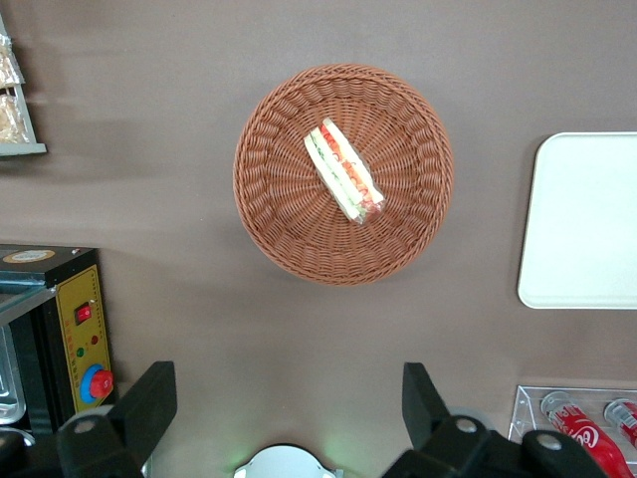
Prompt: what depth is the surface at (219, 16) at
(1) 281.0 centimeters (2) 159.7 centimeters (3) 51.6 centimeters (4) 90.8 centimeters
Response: 3

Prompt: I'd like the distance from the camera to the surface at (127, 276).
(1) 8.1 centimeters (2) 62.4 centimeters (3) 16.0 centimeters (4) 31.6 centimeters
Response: 2

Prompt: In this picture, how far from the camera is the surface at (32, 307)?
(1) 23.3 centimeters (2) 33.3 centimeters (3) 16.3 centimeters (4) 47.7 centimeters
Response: 4

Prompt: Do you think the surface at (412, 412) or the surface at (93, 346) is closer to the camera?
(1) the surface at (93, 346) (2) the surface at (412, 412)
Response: 2

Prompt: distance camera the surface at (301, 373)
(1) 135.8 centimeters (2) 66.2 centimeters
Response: 2

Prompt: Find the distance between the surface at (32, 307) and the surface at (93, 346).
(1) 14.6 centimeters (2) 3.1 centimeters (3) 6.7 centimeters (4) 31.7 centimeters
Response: 1

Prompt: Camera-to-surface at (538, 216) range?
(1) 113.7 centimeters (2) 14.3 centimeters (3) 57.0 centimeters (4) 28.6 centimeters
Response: 3

